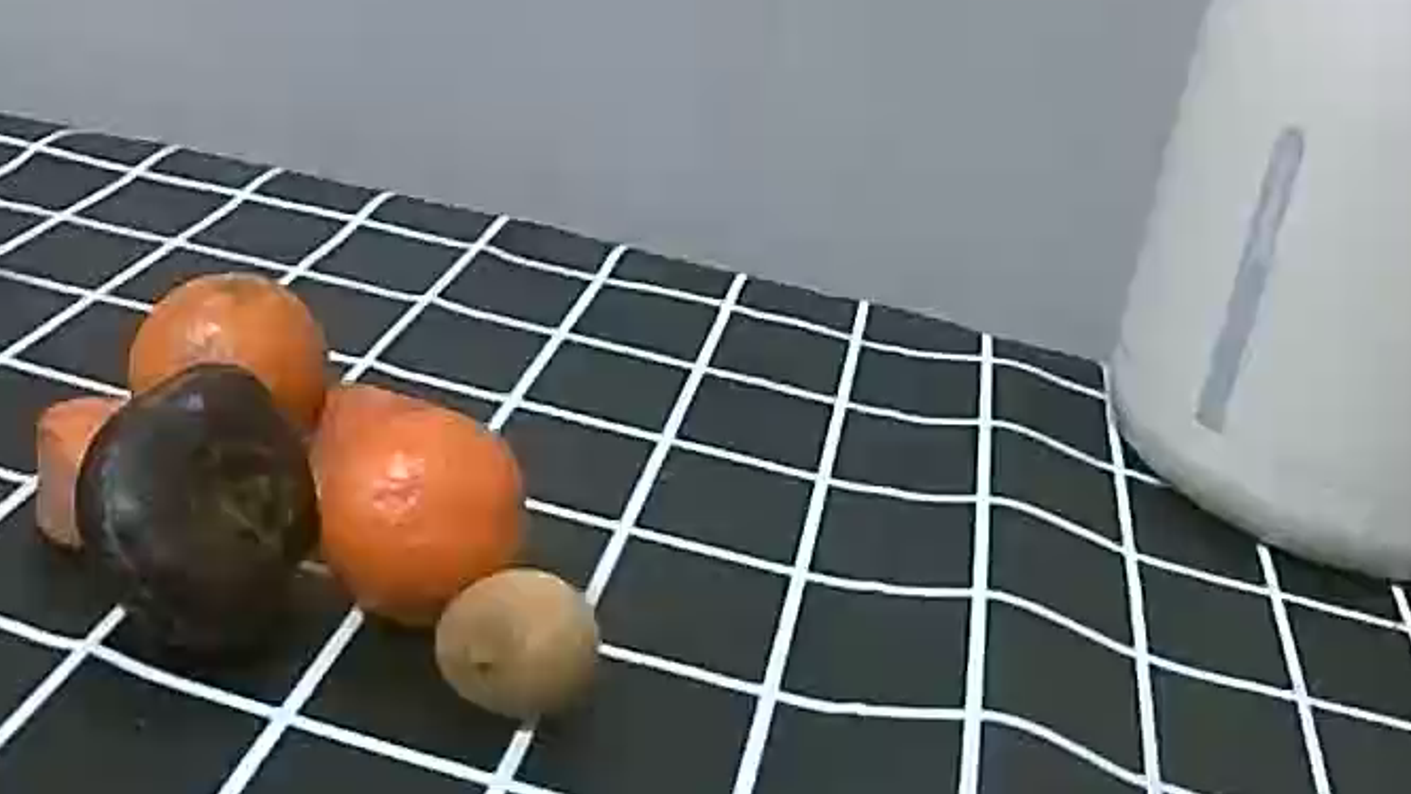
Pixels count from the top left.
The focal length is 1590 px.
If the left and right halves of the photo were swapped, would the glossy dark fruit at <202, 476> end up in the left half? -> no
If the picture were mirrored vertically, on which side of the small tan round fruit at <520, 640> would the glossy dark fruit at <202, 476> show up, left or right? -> left
